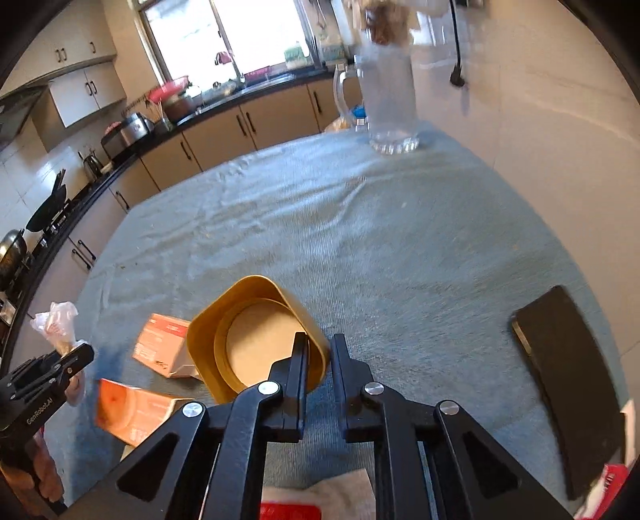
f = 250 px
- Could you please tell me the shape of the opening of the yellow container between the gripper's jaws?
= A rounded rectangle.
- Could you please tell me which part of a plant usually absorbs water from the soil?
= The roots usually absorb water from the soil.
- From this vantage point, how far off is the spot near 248,332? Measure in cm.
= 12.4
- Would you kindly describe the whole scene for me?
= A black gripper reaches over a cloth-covered table in a kitchen, with a yellow container near its jaws and small orange and white boxes beside it. A clear glass jug and a dark flat object are also on the table. Behind it are beige cabinets, a dark countertop with pots, and a bright window.
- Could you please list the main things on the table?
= Yellow container, orange boxes, glass jug, dark flat object, cloth.
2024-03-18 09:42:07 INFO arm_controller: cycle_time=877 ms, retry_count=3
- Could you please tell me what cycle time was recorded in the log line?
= The recorded cycle time was 877 ms.
